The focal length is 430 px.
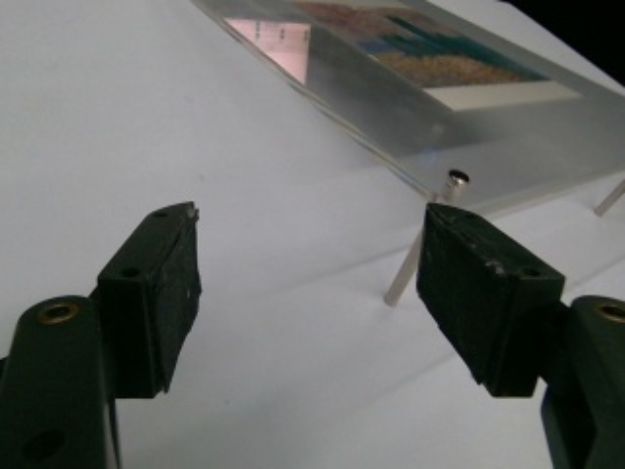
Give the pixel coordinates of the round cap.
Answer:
[458,176]

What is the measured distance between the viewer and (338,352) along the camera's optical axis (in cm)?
17.1

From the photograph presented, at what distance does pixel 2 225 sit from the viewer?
15.3 centimetres

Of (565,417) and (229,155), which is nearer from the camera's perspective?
(565,417)

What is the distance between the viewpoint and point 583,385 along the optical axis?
65 mm

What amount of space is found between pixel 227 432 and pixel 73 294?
0.242 feet

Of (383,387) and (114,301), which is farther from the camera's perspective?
(383,387)

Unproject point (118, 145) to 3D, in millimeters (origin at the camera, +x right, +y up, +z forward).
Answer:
(-94, 43, 198)

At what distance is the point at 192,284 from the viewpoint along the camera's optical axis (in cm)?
9.4

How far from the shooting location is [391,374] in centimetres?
17.4

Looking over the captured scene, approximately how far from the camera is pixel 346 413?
0.157 m

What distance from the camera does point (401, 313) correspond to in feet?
0.643

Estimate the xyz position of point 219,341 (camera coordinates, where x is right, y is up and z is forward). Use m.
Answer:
(-0.035, -0.040, 0.156)

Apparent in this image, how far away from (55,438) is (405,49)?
295 millimetres

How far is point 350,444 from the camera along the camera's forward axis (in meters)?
0.150

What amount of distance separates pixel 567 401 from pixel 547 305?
15 mm

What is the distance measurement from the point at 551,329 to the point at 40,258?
161mm

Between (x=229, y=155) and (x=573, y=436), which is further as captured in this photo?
(x=229, y=155)
